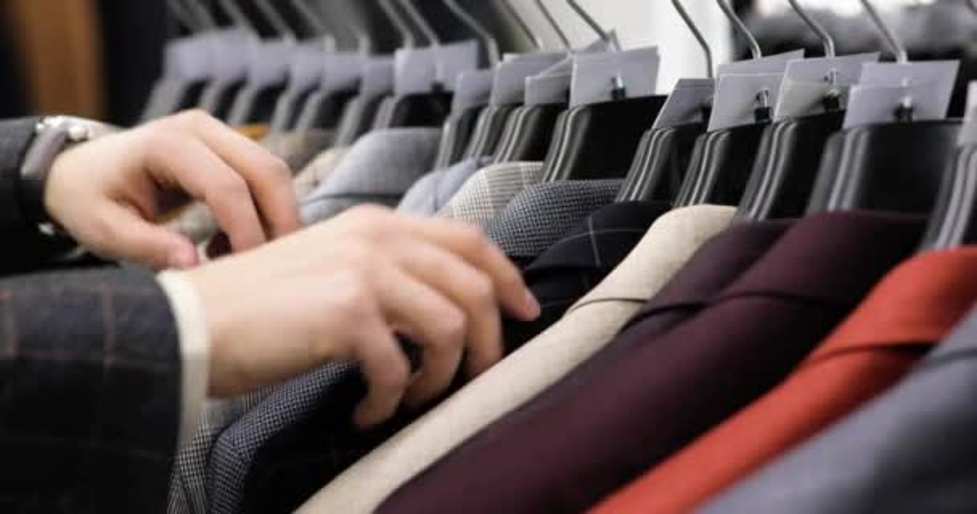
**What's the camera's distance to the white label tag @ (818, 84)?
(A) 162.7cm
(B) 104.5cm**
B

